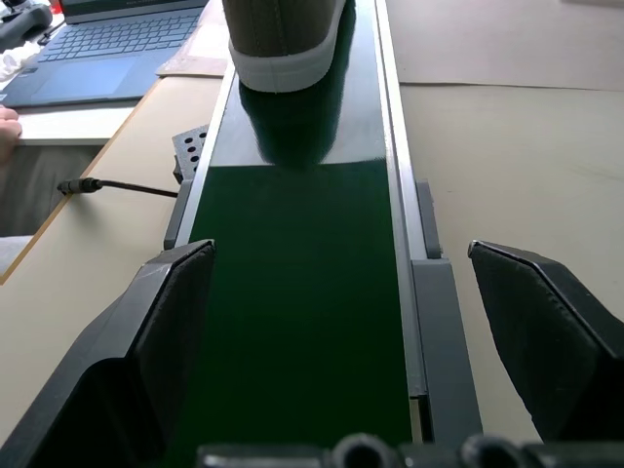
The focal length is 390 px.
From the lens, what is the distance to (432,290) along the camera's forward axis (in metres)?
0.141

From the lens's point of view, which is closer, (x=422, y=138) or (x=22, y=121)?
(x=422, y=138)

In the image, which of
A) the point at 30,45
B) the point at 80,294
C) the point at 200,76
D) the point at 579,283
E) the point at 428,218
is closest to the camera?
the point at 579,283

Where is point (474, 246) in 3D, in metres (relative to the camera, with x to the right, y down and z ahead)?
(0.043, 0.003, 0.102)

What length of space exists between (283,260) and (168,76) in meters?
0.299

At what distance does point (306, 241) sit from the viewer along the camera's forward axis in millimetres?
162

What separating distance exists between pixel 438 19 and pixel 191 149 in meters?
0.270

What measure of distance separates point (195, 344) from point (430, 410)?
7.7 centimetres

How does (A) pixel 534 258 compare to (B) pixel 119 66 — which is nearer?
(A) pixel 534 258

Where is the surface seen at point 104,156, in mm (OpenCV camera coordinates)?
(-173, -66, 311)

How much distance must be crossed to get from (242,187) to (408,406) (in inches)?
4.76

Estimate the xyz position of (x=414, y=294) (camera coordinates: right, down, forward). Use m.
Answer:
(0.038, 0.022, 0.142)

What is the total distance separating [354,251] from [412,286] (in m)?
0.027

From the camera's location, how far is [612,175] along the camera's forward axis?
22.3 centimetres

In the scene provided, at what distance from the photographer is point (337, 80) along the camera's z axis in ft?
0.738

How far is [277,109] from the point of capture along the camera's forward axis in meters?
0.218

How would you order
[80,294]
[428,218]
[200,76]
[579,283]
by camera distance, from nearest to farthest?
[579,283]
[428,218]
[80,294]
[200,76]

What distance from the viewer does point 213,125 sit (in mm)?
219

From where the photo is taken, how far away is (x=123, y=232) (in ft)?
0.836

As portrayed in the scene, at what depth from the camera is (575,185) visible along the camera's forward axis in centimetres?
22.2

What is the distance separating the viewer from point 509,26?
0.335 meters

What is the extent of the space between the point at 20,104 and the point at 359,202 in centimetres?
49.6

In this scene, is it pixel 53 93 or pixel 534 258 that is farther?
pixel 53 93
